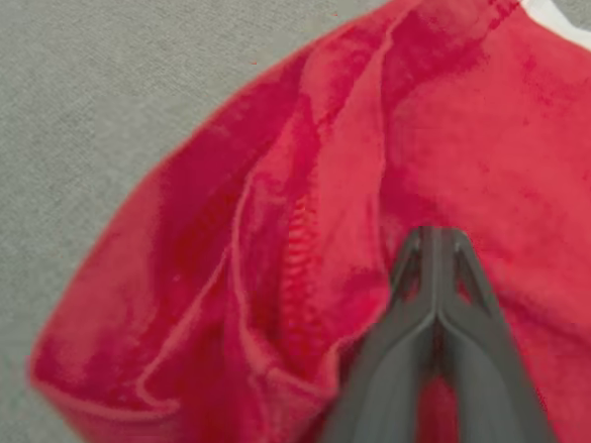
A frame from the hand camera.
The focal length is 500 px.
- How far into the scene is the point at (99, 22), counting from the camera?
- About 29.3 cm
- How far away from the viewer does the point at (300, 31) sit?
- About 24.2 cm
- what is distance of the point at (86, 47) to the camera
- About 28.0 cm
